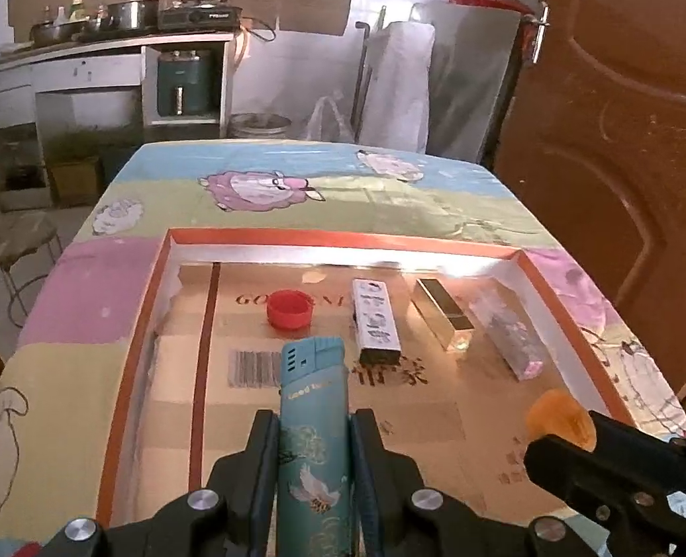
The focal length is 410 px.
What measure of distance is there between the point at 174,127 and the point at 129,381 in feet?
5.235

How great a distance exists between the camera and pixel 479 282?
33.7 centimetres

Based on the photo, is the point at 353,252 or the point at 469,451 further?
the point at 353,252

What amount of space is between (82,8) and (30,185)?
926 millimetres

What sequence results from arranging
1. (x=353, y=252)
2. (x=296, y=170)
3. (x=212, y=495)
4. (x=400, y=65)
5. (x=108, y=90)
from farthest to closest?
(x=108, y=90)
(x=400, y=65)
(x=296, y=170)
(x=353, y=252)
(x=212, y=495)

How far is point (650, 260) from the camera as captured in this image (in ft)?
1.806

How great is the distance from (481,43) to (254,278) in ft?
4.533

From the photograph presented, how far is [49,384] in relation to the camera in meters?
0.189

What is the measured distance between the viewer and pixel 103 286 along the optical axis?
265 millimetres

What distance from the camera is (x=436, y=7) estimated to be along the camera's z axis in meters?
1.604

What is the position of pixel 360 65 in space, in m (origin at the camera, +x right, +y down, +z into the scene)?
(0.100, -1.062, 1.828)

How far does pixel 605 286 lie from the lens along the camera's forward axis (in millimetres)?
666

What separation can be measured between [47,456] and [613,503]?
9.63 inches

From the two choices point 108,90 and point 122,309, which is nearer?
point 122,309

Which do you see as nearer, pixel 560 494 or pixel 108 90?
pixel 560 494

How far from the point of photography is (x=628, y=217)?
0.607m

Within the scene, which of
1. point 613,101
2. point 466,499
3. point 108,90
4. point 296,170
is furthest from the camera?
point 108,90

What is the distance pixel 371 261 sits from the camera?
0.325m

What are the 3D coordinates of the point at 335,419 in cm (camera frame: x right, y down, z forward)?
(-0.2, 4.2, 11.6)

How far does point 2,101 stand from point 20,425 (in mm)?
1813

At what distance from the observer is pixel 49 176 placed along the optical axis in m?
1.428

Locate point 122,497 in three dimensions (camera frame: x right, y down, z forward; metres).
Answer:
(-0.100, 0.098, 0.145)

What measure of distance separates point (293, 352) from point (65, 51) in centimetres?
167.3
